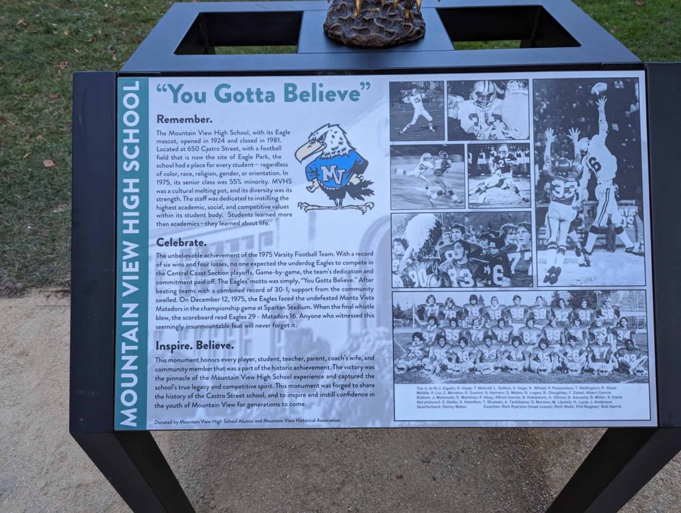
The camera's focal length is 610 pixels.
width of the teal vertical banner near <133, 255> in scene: 0.051 meters.
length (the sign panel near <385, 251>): 0.904 meters.
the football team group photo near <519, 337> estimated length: 0.433 meters.
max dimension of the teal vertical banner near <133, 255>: 0.593 meters.
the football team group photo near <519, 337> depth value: 1.046 meters.
